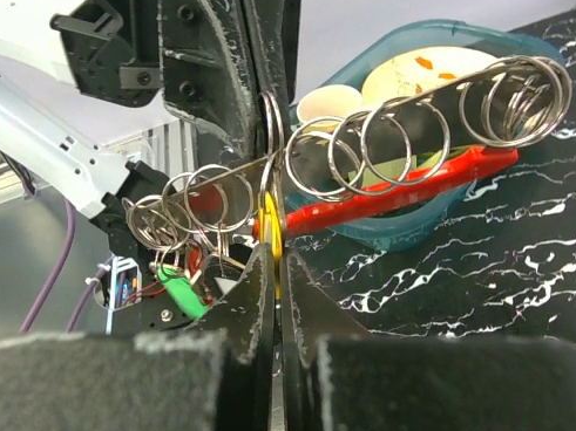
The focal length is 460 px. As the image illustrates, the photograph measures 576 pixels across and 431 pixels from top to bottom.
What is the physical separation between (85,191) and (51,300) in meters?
0.235

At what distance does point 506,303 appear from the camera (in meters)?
0.453

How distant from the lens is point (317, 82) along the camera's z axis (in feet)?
2.647

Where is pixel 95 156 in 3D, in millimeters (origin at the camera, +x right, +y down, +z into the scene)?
(-196, -60, 463)

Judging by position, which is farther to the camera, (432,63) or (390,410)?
(432,63)

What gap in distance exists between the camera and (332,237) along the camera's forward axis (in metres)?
0.558

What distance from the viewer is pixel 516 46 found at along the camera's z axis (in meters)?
0.584

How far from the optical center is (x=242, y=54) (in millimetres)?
141

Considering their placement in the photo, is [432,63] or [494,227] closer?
[494,227]

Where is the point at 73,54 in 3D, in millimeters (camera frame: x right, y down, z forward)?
(-141, -106, 295)

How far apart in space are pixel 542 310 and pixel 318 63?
0.524 meters

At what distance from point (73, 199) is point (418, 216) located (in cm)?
34.6

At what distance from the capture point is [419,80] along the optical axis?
639 mm

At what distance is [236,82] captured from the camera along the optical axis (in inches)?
5.40

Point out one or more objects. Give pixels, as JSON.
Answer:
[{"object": "yellow-headed key", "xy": [269, 227]}, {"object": "green-headed key", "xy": [178, 292]}]

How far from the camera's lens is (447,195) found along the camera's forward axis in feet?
1.467

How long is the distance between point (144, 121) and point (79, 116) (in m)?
0.108

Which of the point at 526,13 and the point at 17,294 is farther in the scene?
the point at 526,13
